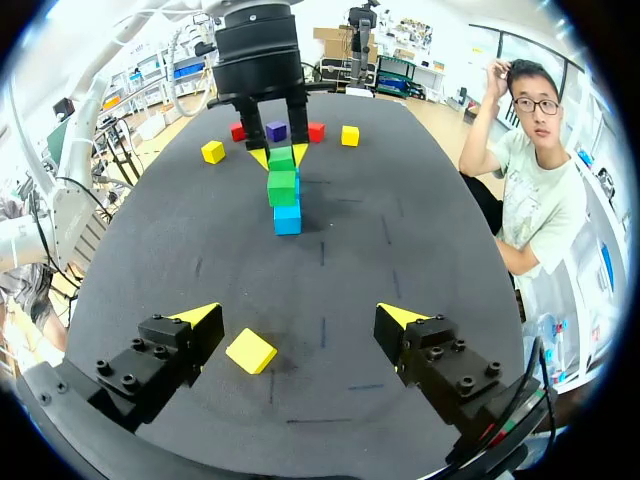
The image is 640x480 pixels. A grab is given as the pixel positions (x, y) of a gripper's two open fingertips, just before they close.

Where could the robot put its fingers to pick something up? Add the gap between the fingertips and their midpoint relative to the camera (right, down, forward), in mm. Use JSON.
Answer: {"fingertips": [[197, 164], [232, 148]], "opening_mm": 72, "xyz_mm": [-170, -143, 350]}

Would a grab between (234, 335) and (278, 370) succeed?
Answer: Yes

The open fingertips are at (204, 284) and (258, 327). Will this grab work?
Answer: No

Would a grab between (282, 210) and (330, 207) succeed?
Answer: No

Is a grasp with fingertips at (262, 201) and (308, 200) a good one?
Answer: Yes

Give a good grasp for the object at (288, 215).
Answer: [[263, 193], [307, 191]]

